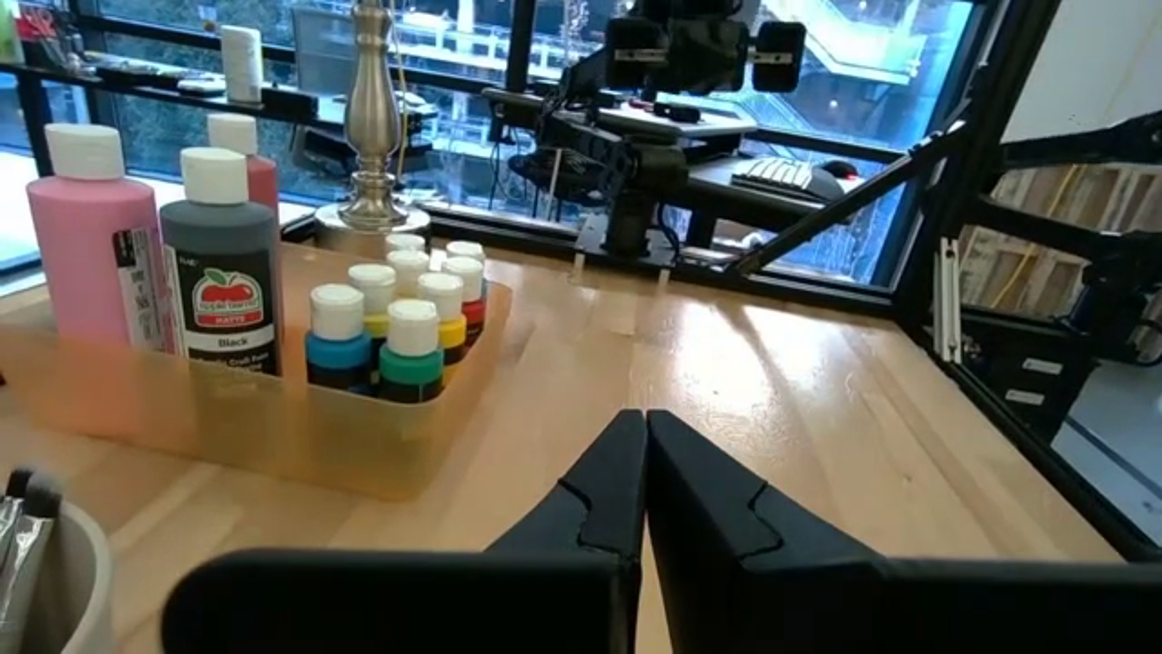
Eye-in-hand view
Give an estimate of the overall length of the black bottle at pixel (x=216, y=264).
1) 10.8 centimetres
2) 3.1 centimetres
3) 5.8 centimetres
1
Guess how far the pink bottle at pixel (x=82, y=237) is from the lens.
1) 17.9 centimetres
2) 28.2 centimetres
2
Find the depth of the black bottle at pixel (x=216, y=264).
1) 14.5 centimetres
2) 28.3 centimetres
2
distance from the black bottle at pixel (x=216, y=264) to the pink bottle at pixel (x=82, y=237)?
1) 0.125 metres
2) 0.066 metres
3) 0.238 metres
2
